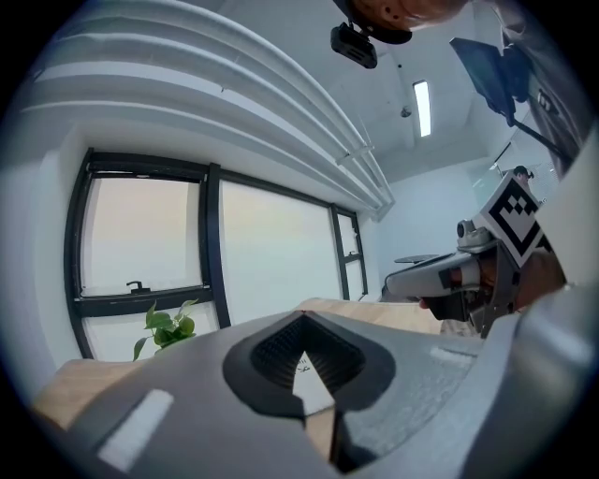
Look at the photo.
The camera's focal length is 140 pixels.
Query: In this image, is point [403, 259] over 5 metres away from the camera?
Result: no
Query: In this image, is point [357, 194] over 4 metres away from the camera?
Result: no
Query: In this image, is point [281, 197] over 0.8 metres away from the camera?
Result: yes
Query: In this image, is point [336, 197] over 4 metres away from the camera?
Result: no
